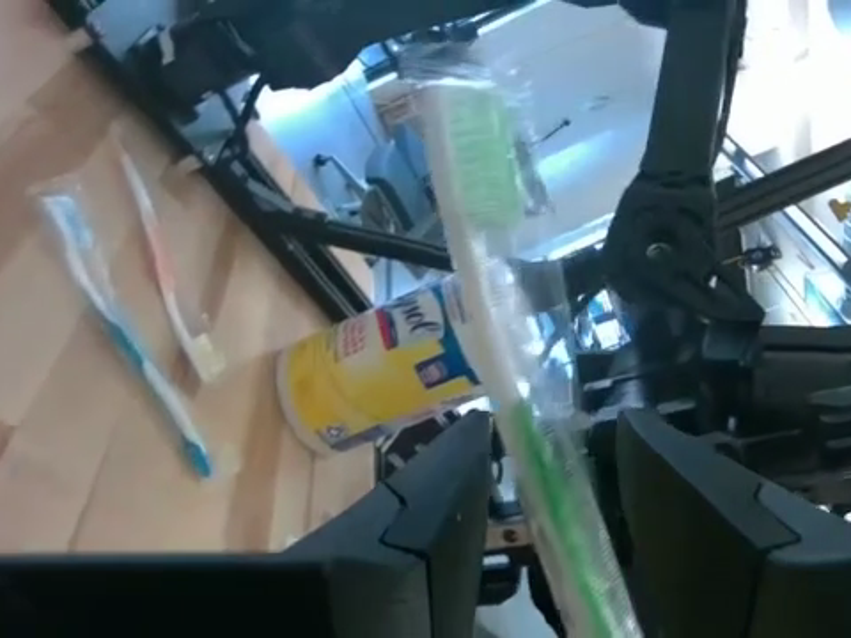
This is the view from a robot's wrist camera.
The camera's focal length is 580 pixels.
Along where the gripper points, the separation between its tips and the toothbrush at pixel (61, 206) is 23 cm.
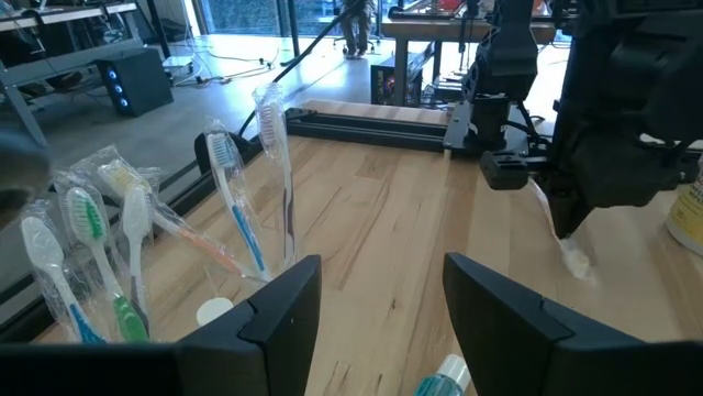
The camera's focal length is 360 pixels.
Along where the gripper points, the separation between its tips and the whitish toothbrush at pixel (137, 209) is 10 cm.
